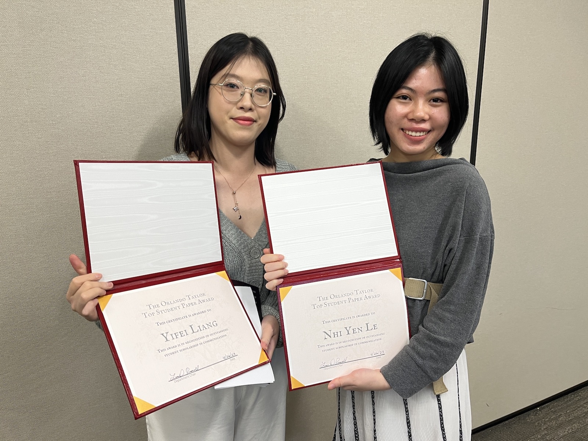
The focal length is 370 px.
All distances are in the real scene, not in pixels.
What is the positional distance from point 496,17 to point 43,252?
78.9 inches

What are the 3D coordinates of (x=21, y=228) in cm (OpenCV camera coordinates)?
(-79, 2, 109)

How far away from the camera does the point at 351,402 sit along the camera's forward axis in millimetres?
991

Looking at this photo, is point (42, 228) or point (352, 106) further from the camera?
point (352, 106)

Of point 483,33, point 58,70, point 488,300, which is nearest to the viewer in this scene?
point 58,70

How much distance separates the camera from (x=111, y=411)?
131 cm

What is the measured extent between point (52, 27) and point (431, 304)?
1.25 metres

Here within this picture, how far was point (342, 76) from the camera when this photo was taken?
1.45 m

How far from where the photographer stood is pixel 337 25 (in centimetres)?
140

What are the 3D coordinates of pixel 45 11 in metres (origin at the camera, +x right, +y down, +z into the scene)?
(-0.68, -0.58, 1.03)

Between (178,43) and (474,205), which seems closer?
(474,205)

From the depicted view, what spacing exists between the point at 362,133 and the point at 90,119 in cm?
100

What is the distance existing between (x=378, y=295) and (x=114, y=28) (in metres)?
1.07

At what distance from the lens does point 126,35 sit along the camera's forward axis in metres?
1.12

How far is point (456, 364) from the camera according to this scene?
953 millimetres

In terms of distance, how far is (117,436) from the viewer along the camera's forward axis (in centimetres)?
133

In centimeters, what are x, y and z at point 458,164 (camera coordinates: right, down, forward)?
(39, -13, 88)

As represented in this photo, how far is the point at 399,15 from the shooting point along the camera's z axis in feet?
4.89

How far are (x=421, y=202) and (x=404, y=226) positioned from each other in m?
0.07

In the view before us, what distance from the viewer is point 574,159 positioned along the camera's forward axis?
200cm

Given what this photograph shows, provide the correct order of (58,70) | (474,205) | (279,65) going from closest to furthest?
(474,205)
(58,70)
(279,65)

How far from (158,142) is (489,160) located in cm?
151

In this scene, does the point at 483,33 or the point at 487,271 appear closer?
the point at 487,271
